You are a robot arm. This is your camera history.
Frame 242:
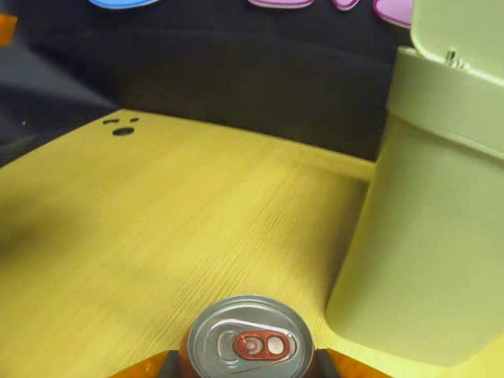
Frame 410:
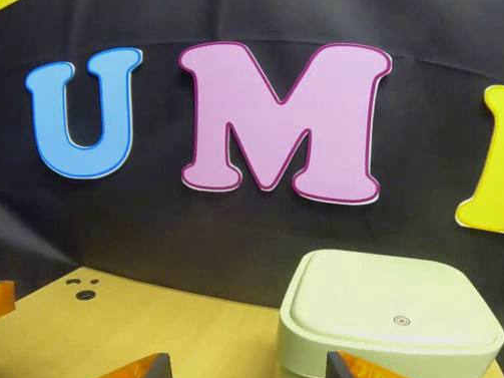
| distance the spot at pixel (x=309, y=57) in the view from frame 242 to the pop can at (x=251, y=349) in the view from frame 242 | 53cm |
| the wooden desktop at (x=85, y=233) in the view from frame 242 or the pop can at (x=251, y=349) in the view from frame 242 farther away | the wooden desktop |
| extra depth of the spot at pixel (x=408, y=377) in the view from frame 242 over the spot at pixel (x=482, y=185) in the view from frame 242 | 8cm |
